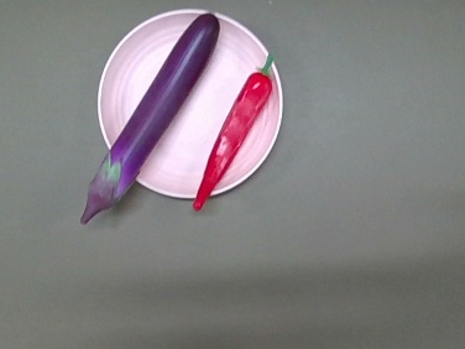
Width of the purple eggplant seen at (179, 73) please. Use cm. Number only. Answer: 3.5
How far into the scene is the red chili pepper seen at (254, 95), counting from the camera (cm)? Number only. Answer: 50.3
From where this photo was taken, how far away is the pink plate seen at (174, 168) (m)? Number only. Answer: 0.538
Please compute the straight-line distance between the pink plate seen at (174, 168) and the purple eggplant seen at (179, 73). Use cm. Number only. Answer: 10.5
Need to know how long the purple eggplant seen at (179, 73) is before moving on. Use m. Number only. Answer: 0.247
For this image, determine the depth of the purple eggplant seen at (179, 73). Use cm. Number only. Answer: 48.8
